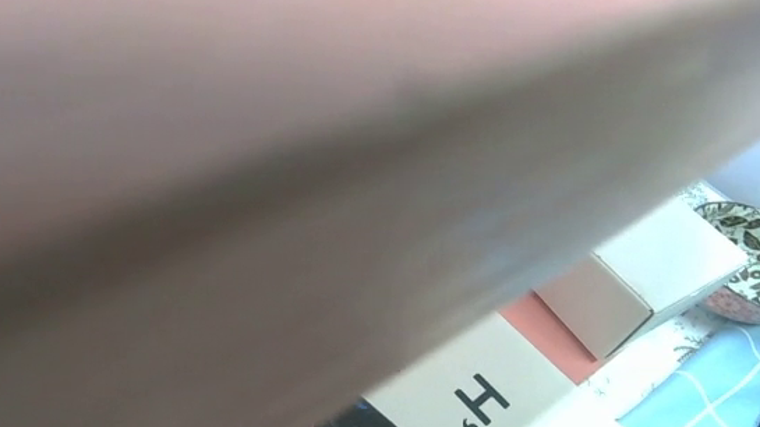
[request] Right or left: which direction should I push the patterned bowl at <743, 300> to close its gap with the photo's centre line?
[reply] left
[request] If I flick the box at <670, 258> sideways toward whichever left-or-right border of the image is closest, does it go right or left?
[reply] right
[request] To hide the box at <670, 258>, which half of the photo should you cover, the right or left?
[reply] right
